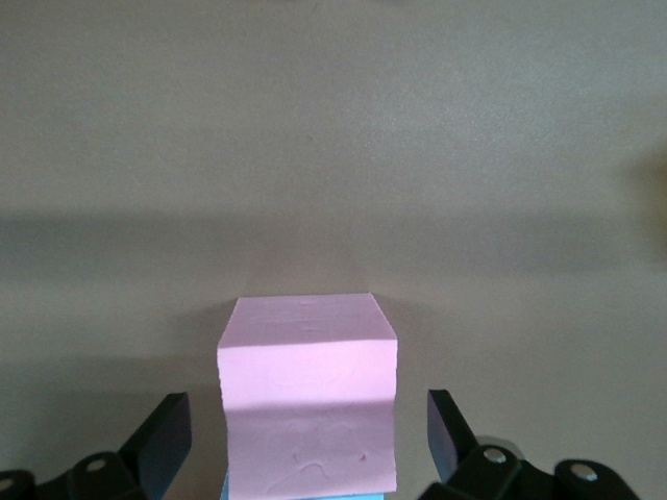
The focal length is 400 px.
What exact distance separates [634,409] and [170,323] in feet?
0.815

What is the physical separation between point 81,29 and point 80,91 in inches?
0.94

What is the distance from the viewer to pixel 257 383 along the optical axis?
0.446 feet

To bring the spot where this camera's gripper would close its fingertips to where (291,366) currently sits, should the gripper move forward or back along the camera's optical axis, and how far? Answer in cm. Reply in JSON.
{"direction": "back", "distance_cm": 2.8}

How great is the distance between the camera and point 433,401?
14.2 cm

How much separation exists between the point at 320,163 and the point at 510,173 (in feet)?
0.292

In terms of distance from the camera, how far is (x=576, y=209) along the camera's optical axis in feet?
0.640

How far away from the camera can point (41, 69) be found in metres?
0.164

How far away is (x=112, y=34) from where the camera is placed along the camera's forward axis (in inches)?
6.47

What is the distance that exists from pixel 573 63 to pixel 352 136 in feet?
0.353

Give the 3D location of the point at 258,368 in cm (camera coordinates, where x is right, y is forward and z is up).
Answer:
(-2.6, 13.5, -3.9)

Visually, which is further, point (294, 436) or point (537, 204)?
point (537, 204)

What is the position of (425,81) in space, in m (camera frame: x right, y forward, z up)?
(0.040, 0.178, 0.075)

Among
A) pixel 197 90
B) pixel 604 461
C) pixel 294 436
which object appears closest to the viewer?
pixel 294 436

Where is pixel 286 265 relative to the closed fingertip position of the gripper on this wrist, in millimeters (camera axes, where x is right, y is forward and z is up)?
(-12, 23, 54)

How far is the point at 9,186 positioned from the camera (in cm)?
17.1

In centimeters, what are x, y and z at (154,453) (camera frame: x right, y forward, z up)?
(-5.5, 12.1, -6.1)

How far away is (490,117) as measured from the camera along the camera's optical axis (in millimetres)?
183

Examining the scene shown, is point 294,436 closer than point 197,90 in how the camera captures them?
Yes

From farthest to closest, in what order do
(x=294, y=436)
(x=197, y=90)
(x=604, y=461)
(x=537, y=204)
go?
(x=604, y=461) → (x=537, y=204) → (x=197, y=90) → (x=294, y=436)

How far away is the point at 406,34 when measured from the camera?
6.86 inches

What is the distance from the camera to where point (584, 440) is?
8.61 inches

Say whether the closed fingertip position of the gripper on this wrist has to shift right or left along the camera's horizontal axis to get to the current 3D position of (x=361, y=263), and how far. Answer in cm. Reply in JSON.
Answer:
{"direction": "right", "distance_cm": 2.3}

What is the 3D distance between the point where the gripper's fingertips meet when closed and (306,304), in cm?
3.9

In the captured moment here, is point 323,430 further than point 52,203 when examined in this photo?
No

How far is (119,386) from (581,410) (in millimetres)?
238

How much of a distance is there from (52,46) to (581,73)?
229mm
